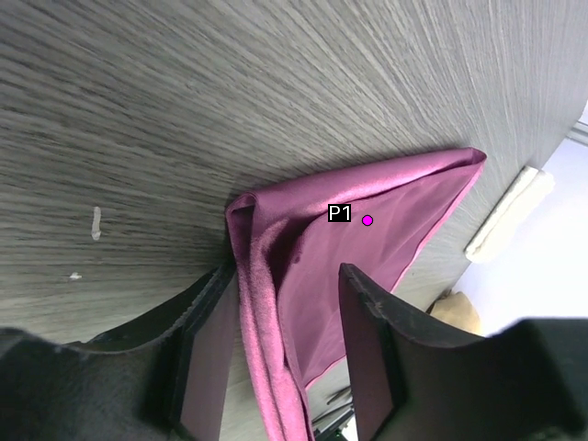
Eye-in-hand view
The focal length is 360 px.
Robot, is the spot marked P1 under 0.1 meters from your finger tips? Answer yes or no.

Yes.

